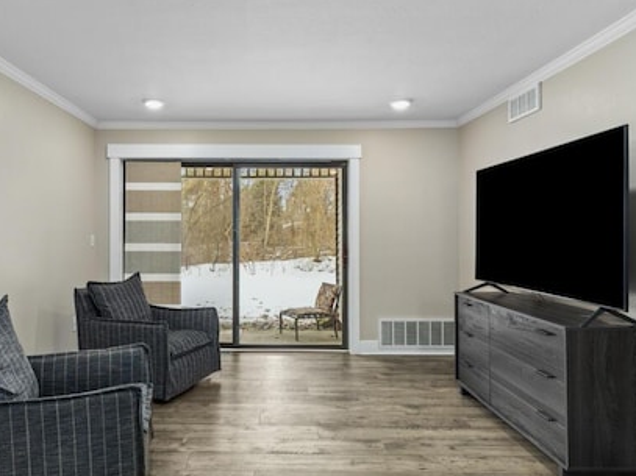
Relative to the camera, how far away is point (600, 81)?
3.14 m

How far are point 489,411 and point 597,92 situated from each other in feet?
7.07

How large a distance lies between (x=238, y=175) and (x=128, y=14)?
8.84 feet

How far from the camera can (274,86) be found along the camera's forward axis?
3.77m

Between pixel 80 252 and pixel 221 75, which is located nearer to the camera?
pixel 221 75

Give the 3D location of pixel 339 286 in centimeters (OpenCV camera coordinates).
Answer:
(21, 51, 529)

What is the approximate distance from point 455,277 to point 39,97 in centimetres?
419

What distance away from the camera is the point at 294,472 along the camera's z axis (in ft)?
8.41

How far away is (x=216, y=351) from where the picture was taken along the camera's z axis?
4.06 meters

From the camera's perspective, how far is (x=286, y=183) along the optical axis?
525cm

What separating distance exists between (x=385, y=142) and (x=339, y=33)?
7.83ft

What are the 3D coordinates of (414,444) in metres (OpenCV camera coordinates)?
(0.56, 1.22, 3.00)

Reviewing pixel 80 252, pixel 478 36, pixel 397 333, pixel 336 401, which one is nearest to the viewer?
pixel 478 36

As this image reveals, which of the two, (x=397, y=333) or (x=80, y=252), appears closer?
(x=80, y=252)

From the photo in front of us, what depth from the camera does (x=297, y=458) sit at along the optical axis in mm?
2726

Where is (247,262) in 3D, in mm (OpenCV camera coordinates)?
(-763, 267, 5178)

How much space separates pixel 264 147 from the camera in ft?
16.3

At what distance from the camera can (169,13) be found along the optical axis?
2470 mm

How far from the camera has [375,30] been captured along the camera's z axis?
2.83m

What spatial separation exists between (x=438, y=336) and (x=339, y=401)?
1.86m

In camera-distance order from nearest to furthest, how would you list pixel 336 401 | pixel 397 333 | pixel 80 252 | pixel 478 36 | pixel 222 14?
1. pixel 222 14
2. pixel 478 36
3. pixel 336 401
4. pixel 80 252
5. pixel 397 333

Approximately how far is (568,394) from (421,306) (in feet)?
8.55

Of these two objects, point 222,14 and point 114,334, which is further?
point 114,334
